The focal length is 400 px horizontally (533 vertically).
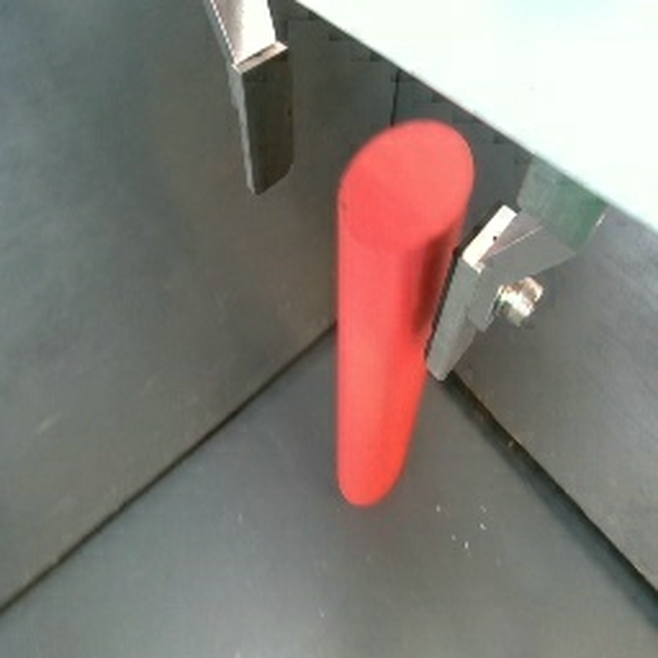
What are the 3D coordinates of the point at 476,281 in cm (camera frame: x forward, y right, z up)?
(10.3, 4.0, 1.0)

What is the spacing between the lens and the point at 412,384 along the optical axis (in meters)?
0.16

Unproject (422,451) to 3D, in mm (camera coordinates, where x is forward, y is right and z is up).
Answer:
(244, 62, -54)

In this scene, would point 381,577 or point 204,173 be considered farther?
point 204,173

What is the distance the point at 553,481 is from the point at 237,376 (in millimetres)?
194

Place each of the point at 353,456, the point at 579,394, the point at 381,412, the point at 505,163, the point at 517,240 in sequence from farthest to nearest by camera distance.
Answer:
the point at 505,163
the point at 579,394
the point at 353,456
the point at 381,412
the point at 517,240

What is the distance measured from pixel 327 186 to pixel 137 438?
167mm

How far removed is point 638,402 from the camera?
0.662 ft

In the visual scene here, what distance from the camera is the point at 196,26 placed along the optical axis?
229 millimetres

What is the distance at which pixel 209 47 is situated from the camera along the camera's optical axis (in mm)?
232

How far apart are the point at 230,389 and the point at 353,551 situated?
102 millimetres

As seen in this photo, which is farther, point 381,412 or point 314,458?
point 314,458

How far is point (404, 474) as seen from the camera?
0.781 ft

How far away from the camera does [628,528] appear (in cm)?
20.2

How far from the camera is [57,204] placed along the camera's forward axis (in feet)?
0.67

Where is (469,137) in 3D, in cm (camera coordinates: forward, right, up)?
(25.8, 9.5, 9.4)

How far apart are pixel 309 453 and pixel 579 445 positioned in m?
0.15

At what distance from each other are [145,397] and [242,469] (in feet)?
0.21

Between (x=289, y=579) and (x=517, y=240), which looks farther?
(x=289, y=579)

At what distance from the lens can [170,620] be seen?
0.20 metres

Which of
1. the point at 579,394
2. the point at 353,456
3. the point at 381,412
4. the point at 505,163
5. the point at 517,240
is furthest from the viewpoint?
the point at 505,163

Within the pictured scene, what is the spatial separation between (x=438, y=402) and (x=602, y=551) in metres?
0.10

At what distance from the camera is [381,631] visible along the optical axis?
20.1cm
